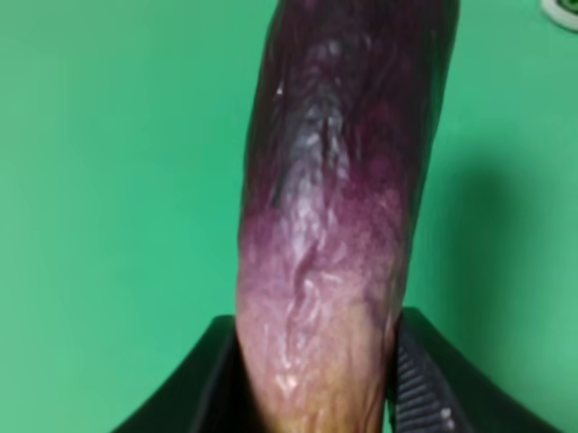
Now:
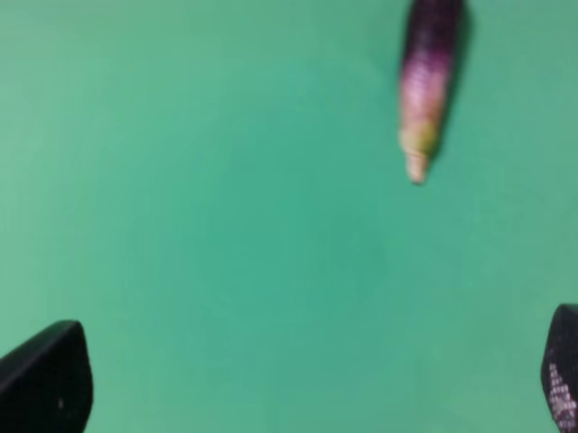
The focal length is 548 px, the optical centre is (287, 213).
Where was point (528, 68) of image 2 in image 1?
out of view
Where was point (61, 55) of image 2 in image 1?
out of view
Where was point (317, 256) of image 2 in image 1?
out of view
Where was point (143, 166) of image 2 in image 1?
out of view
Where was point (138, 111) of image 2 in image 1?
out of view
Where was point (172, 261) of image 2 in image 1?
out of view
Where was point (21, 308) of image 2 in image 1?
out of view
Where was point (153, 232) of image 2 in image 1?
out of view
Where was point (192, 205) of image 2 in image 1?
out of view
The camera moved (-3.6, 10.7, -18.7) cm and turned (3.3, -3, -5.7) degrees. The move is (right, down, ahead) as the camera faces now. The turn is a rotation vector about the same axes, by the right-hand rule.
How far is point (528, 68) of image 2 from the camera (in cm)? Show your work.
Same point in image 1: out of view, so can't triangulate
Estimated depth ≈ 40.2 cm
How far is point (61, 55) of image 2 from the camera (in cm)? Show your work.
Same point in image 1: out of view, so can't triangulate
Estimated depth ≈ 43.6 cm
